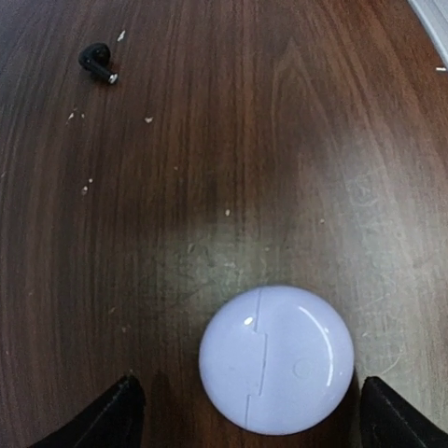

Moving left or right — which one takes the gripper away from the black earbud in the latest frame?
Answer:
Right.
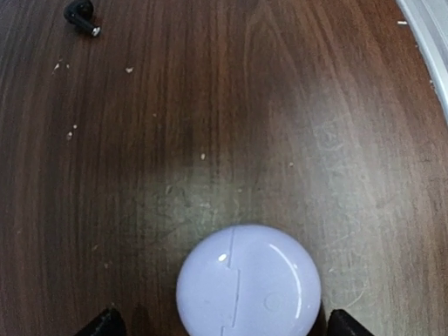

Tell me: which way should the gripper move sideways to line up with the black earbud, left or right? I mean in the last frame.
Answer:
Left.
